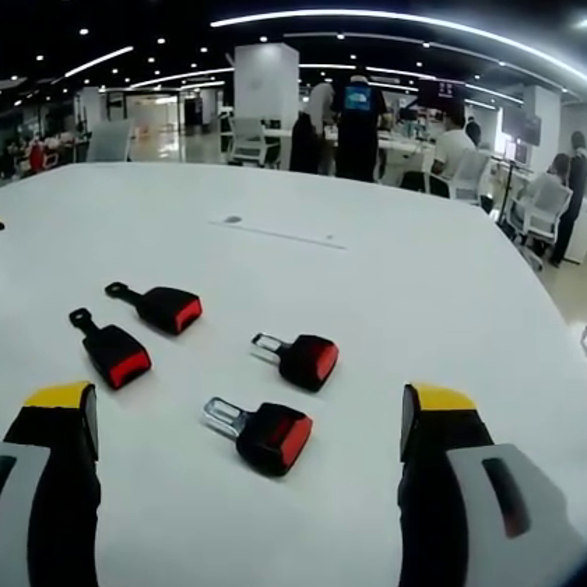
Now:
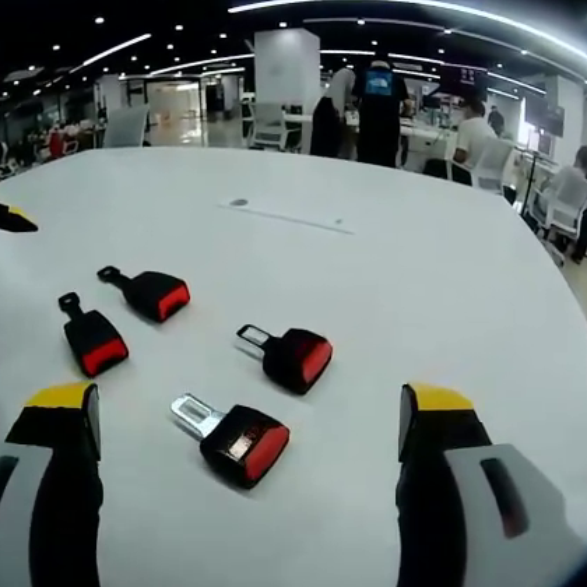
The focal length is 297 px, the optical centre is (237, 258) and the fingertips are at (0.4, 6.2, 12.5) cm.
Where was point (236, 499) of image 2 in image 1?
[270, 486]
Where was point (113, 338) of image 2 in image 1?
[137, 351]
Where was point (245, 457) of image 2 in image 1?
[280, 446]
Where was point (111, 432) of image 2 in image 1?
[141, 437]
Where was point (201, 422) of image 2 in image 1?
[232, 422]
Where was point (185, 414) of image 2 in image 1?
[215, 416]
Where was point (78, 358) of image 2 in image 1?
[103, 371]
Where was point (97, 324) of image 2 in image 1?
[118, 339]
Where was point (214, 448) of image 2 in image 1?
[250, 442]
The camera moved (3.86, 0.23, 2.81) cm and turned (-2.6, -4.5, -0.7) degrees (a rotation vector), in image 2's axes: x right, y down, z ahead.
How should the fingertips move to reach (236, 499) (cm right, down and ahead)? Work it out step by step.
Match in image 1: (270, 486)
Lens distortion: too large to triangulate
Depth by eye ≈ 15.0 cm
Right of the camera ≈ -0.1 cm
Down from the camera ≈ 16.2 cm
Offset = (right, down, depth) - fingertips = (-0.1, 16.2, 15.0) - (0.4, 6.2, 12.5) = (-0.5, 10.0, 2.5) cm
Is that point where the fingertips would close? no
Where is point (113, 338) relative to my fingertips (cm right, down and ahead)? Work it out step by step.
Match in image 1: (137, 351)
Lens distortion: too large to triangulate
Depth by eye ≈ 25.2 cm
Right of the camera ≈ -11.5 cm
Down from the camera ≈ 7.5 cm
Offset = (right, down, depth) - fingertips = (-11.5, 7.5, 25.2) - (0.4, 6.2, 12.5) = (-11.9, 1.3, 12.7) cm
Is that point where the fingertips would close? no
